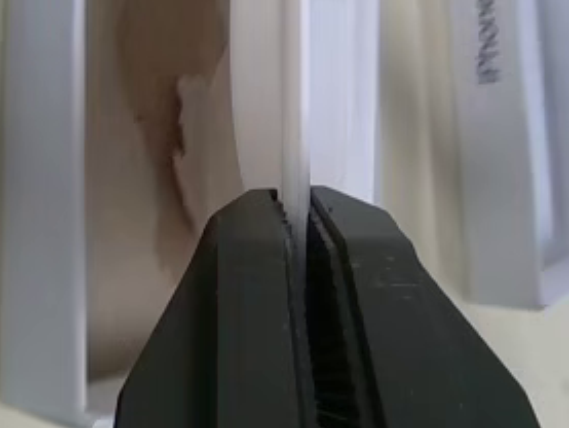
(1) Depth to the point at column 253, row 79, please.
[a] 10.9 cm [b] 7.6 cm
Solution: [a]
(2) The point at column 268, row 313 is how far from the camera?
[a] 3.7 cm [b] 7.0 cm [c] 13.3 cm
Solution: [b]
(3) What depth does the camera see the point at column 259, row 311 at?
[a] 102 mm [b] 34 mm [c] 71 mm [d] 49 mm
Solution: [c]
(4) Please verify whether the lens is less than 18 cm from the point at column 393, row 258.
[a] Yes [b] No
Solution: [a]
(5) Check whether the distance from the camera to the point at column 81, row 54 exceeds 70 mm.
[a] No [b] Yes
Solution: [b]
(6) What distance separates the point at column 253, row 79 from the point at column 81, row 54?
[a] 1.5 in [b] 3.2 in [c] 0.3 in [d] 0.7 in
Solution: [a]
